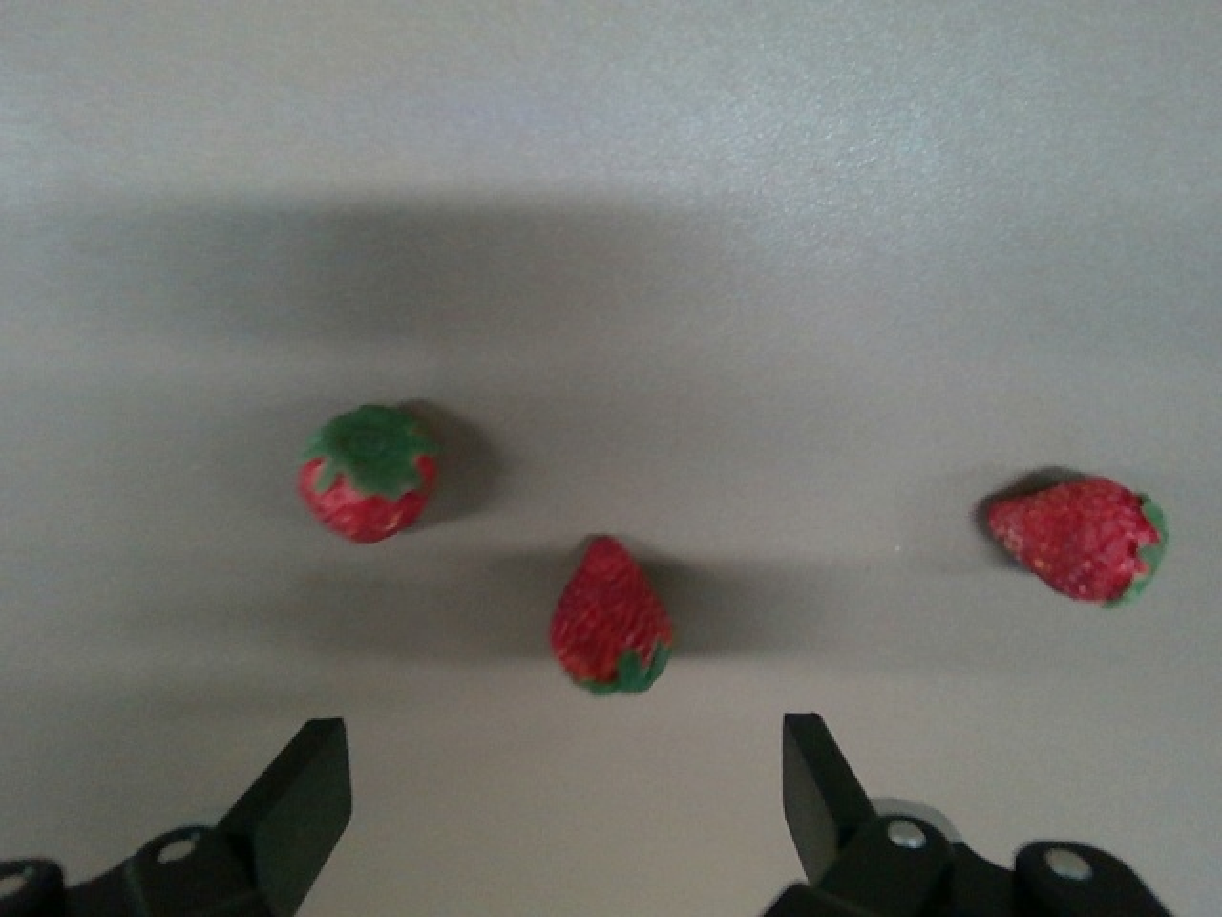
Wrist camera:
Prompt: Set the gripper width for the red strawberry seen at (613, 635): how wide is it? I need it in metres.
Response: about 0.030 metres

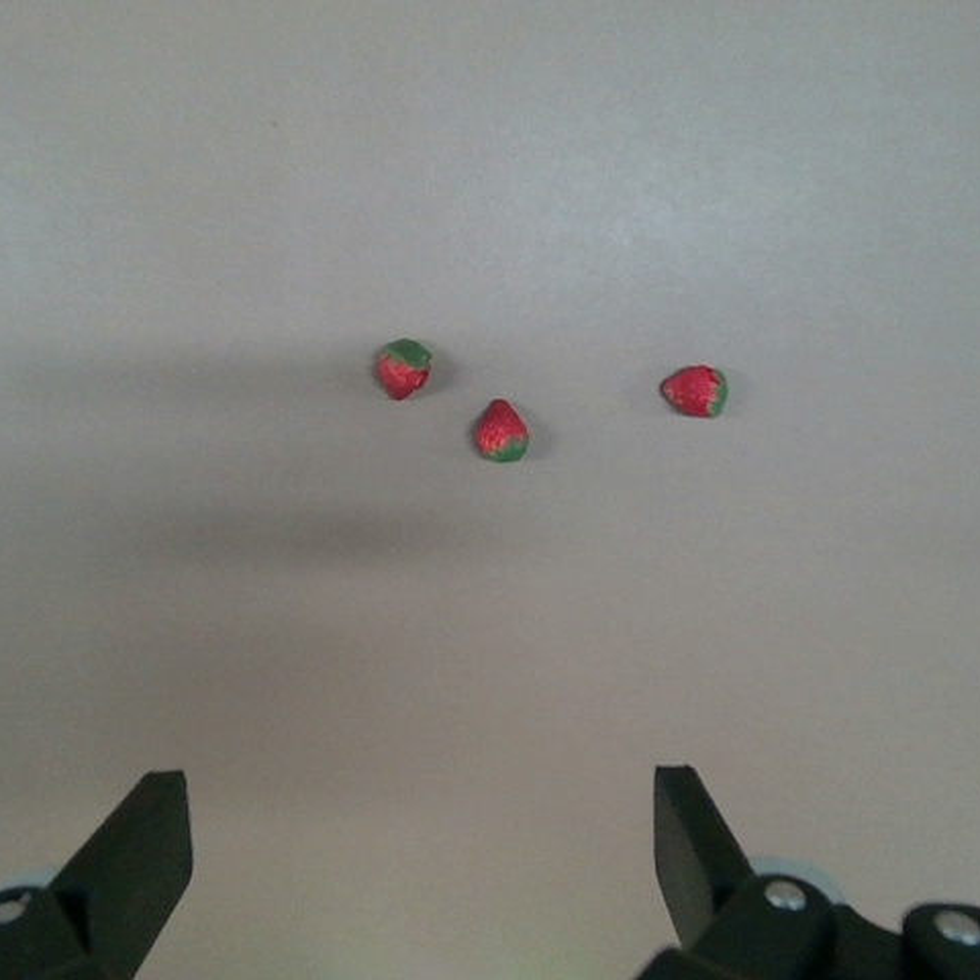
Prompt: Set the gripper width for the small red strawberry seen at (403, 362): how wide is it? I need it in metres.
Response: about 0.031 metres

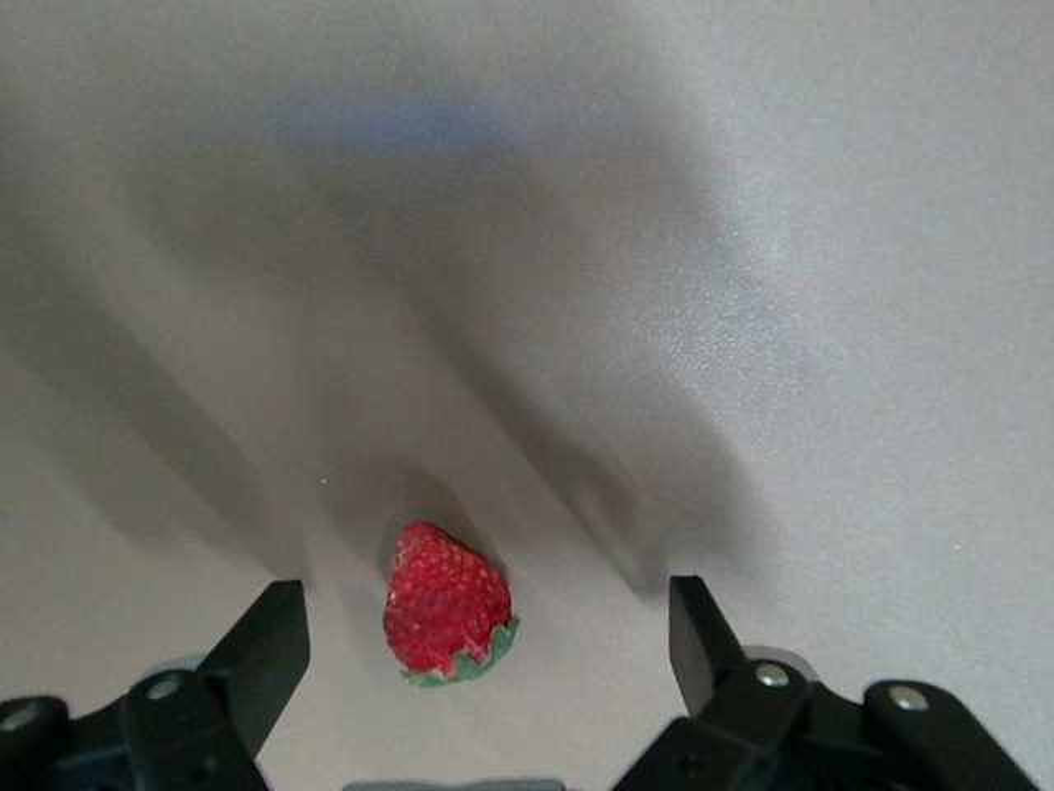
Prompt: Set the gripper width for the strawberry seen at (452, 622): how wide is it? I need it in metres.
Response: about 0.026 metres

